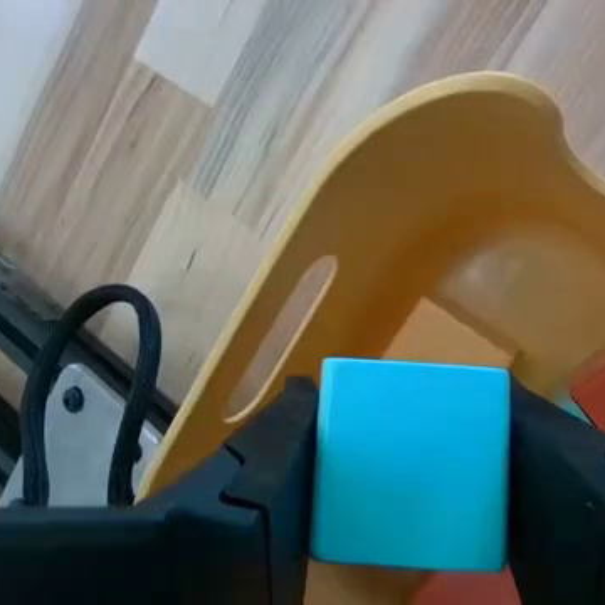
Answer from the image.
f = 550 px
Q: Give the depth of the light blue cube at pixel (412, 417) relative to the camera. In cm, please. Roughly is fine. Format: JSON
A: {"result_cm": 8}
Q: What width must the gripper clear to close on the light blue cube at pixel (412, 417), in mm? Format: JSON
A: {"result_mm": 28}
